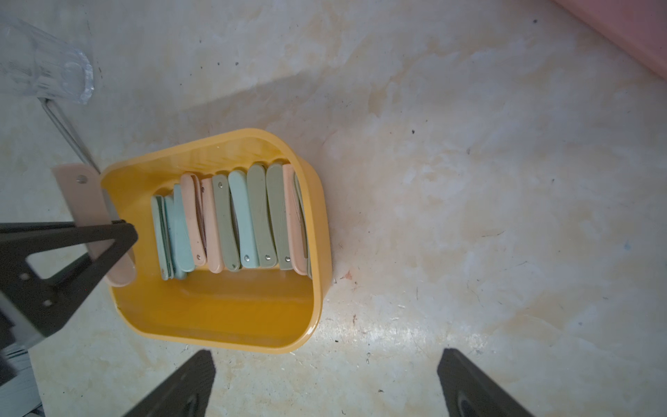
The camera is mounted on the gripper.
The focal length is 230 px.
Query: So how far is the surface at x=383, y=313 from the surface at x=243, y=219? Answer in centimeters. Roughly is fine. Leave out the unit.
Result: 16
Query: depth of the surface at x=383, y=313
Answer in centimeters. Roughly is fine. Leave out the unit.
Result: 22
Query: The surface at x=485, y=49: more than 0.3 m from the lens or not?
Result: no
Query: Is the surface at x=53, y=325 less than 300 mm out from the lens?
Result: yes
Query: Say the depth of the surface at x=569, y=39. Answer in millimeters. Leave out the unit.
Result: 152
